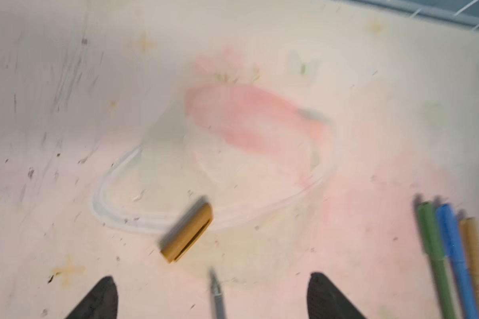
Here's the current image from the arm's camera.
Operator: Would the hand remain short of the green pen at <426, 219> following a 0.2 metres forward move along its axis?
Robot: no
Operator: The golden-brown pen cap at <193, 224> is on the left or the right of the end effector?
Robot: left
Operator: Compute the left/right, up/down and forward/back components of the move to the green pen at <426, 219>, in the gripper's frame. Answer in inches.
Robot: 9.6 inches to the right, 5.4 inches down and 6.4 inches forward
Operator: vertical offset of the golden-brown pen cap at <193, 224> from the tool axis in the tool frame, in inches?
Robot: 3.9 inches down
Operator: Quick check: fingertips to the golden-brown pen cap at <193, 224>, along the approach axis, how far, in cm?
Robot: 12.1 centimetres
